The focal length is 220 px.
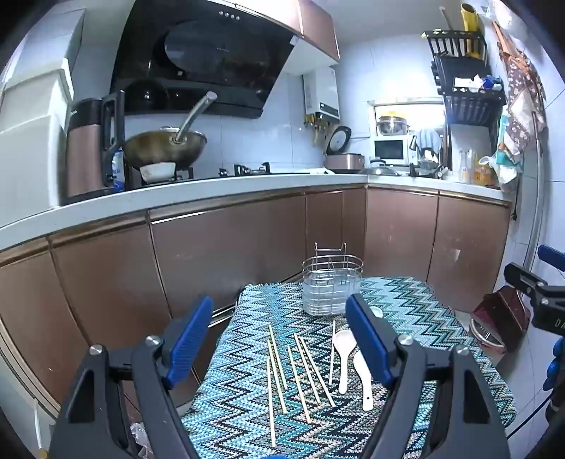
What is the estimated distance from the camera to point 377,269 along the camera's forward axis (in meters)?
1.274

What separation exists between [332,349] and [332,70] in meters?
2.050

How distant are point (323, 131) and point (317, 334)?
1.666 m

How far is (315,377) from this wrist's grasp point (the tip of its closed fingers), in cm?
30.4

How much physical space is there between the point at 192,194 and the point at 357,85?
1.860 metres

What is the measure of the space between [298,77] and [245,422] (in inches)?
77.83

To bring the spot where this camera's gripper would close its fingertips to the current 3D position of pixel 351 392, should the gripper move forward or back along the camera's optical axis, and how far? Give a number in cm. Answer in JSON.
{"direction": "forward", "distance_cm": 15.4}

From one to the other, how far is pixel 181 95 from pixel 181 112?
0.359ft

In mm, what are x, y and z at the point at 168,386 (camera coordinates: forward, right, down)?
(61, -42, 57)

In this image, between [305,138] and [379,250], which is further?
[305,138]

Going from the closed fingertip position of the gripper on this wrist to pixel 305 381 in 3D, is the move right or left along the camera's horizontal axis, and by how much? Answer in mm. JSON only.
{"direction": "right", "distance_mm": 46}

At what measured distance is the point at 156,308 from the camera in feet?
1.537

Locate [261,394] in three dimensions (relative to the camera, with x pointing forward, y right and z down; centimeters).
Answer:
(29.9, -3.0, 26.8)

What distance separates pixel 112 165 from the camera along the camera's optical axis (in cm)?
38.3

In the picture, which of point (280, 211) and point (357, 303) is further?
point (280, 211)

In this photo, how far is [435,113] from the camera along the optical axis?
1191 millimetres

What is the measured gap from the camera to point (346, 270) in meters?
0.482

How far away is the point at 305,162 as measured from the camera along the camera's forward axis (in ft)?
5.314

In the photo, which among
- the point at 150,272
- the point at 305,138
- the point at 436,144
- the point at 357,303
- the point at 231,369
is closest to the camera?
the point at 357,303

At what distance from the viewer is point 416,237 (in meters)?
1.051

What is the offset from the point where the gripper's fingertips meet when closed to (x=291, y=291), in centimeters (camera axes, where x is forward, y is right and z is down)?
(50.7, 3.7, 12.6)

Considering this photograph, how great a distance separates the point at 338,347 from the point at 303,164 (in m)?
1.455

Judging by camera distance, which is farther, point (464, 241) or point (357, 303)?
point (464, 241)

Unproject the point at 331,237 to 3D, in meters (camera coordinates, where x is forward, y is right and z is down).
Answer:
(0.993, 0.240, -0.001)

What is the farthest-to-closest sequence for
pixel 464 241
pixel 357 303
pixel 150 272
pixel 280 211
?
pixel 464 241, pixel 280 211, pixel 150 272, pixel 357 303

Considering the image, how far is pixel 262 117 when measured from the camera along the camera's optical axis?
4.147ft

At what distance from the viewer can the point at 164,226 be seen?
460 mm
